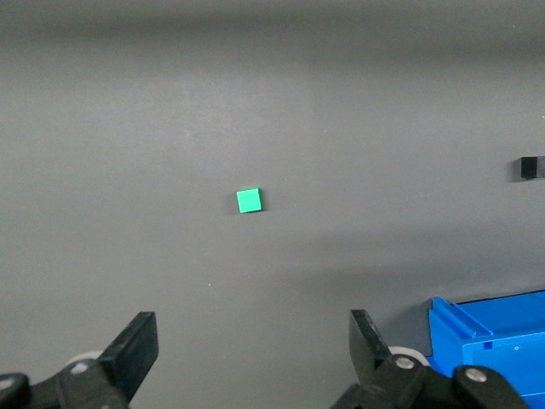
The black cube located at (529, 168) lies at a distance from the point at (366, 233) of about 29.2 cm.
In this image, the depth of the black cube located at (529, 168) is roughly 55.3 cm.
Along the camera's viewing axis, the green cube located at (249, 200) is 54.4 cm out.
The camera is separated from the point at (403, 72) by 54.5 cm.
Between the point at (415, 239) and the blue bin located at (494, 332), the one that comes first in depth is the blue bin located at (494, 332).
Of the point at (366, 233) and the point at (476, 327), the one nearer the lens is the point at (476, 327).
The estimated depth of the point at (358, 270) from the camera is 59.5 cm.
The z-distance from the camera to the point at (481, 147) is 56.3 cm.
